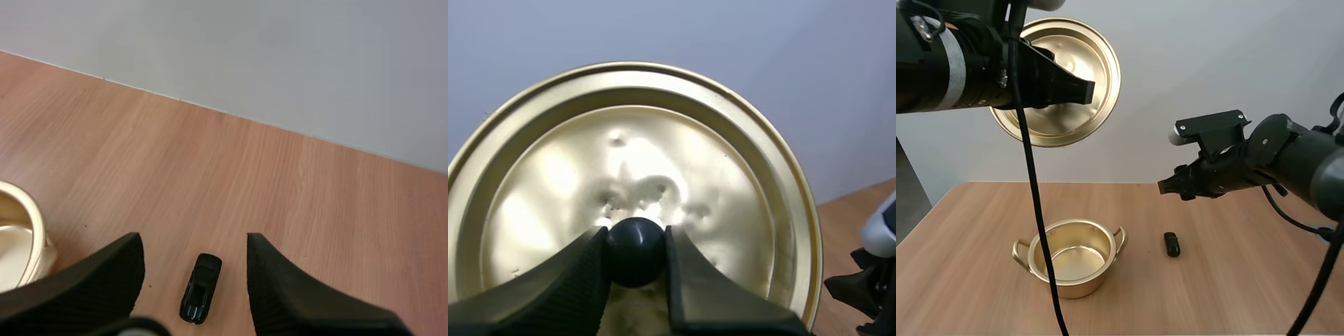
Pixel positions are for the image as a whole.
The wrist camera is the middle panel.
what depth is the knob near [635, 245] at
Around 11.6 centimetres.

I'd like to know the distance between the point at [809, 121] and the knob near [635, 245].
Around 54.2 centimetres.

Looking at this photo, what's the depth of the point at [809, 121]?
Around 56.9 centimetres.

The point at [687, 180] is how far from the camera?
Around 14.9 centimetres.

